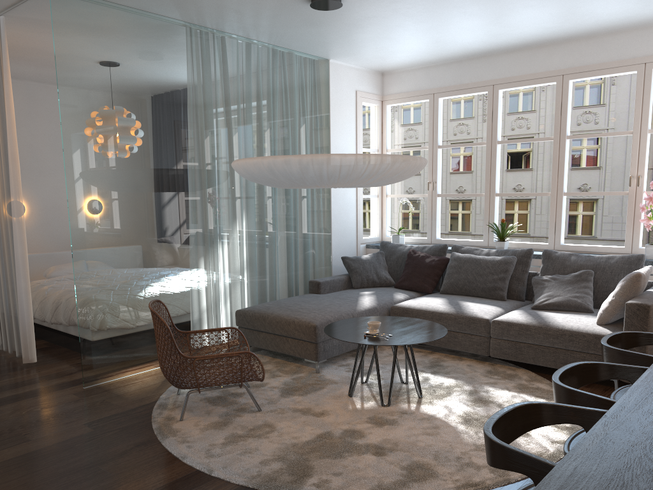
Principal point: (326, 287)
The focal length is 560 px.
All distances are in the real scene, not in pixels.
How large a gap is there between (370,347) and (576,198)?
57.6 meters

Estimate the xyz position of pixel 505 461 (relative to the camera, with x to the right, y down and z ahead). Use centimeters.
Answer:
(52, 50, 163)

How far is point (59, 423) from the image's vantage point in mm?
3536

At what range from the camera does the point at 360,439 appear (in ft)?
10.6

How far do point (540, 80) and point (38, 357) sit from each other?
533 centimetres

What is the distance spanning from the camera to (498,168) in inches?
1509

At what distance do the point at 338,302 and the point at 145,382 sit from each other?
1762 mm

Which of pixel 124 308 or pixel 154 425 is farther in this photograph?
pixel 124 308

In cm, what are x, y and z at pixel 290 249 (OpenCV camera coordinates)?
(-36, -39, 571)

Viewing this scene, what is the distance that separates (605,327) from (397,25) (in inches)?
116

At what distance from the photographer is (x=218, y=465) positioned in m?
2.94

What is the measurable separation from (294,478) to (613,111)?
6018cm

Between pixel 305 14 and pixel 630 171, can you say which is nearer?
pixel 305 14

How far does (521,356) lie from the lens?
433cm

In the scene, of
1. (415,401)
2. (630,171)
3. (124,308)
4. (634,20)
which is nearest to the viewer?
(415,401)

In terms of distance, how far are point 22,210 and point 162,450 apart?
2.56m

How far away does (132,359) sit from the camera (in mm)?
4475

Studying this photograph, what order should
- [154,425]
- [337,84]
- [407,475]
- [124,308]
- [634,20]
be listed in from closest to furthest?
1. [407,475]
2. [154,425]
3. [124,308]
4. [634,20]
5. [337,84]

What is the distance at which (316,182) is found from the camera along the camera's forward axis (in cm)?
380

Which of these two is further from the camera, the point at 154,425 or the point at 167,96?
the point at 167,96

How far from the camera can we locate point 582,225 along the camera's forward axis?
5612 centimetres

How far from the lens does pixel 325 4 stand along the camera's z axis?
161 inches

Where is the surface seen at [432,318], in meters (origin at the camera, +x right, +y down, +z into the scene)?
(0.90, 0.27, 4.80)
